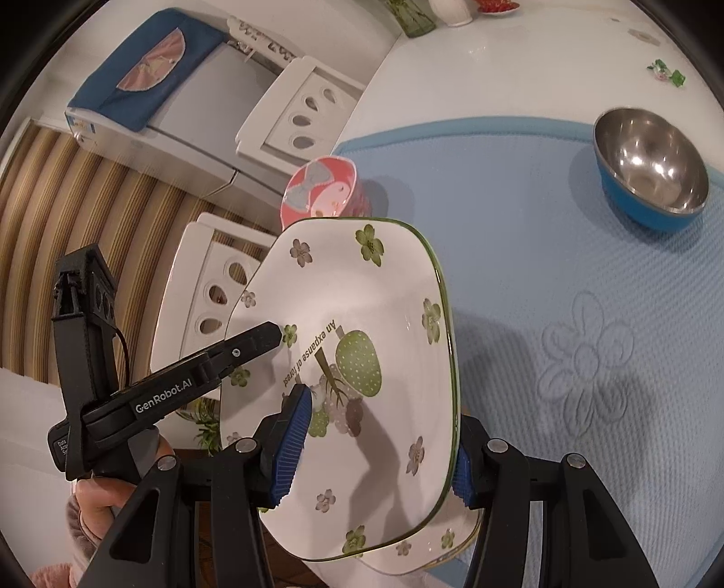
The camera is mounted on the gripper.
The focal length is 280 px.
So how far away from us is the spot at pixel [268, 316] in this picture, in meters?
Maybe 0.206 m.

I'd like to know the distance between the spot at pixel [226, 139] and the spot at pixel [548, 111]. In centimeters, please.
~89.9 cm

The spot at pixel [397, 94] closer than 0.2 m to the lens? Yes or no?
no

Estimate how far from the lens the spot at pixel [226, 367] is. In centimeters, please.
Approximately 17.2 cm.

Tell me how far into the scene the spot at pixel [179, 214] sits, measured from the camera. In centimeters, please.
The spot at pixel [179, 214] sits about 104.8 cm away.

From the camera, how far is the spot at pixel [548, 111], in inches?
Around 7.1 in.

